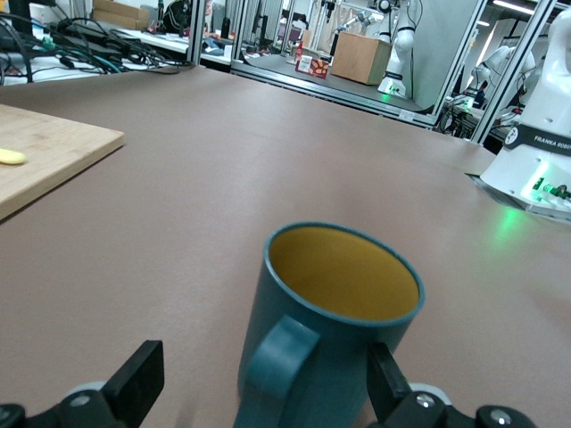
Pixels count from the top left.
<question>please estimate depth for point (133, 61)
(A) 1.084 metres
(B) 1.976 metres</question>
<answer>(A) 1.084 metres</answer>
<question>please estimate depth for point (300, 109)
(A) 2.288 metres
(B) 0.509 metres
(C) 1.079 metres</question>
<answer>(C) 1.079 metres</answer>
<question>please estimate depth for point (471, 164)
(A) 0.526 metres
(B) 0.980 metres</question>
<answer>(B) 0.980 metres</answer>
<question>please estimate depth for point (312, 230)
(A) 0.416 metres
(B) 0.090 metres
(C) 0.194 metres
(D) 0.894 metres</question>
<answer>(C) 0.194 metres</answer>
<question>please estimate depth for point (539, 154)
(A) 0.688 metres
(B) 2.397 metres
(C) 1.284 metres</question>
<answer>(A) 0.688 metres</answer>
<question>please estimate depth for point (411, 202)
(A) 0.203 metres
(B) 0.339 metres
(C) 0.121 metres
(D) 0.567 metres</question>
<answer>(D) 0.567 metres</answer>
